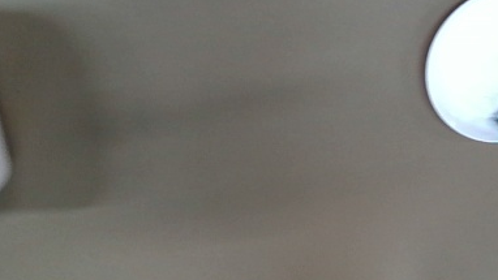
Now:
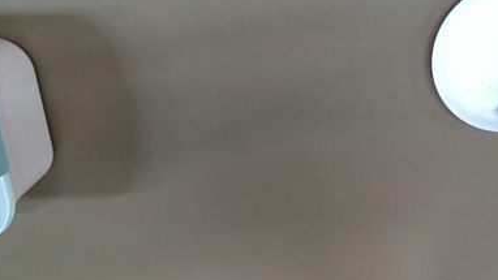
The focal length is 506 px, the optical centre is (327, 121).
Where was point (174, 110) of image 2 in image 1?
[145, 117]
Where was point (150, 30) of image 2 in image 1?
[118, 31]
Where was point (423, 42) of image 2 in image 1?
[417, 48]
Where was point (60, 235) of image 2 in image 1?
[19, 250]
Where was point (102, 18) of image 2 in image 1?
[63, 17]
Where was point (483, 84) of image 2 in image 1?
[478, 92]
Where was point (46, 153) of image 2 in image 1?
[1, 164]
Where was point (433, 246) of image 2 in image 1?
[420, 257]
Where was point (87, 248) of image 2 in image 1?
[50, 263]
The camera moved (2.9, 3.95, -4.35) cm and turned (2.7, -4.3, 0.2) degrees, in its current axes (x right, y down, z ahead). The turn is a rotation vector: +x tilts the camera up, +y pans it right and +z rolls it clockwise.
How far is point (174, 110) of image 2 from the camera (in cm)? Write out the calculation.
Same point in image 1: (145, 117)
Lens distortion: small
With the camera's turn undone = (145, 117) rotated by (-2.7, 4.3, -0.2) degrees = (187, 141)
Disparity in y = 141 - 110 = 31 px
Pixels from centre = 141 - 121 = 20 px
Depth = (focal length × move down - pixels from centre × move ahead) / disparity = (506 × 3.95 - 20 × (-4.35)) / 31 = (1998.7 - (-87)) / 31 = 2085.7 / 31 = 67.3 cm
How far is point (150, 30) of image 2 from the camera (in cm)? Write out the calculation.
Same point in image 1: (118, 31)
Lens distortion: small
With the camera's turn undone = (118, 31) rotated by (-2.7, 4.3, -0.2) degrees = (162, 58)
Disparity in y = 58 - 30 = 28 px
Pixels from centre = 58 - 121 = -63 px
Depth = (focal length × move down - pixels from centre × move ahead) / disparity = (506 × 3.95 - (-63) × (-4.35)) / 28 = (1998.7 - 274.05) / 28 = 1724.65 / 28 = 61.6 cm
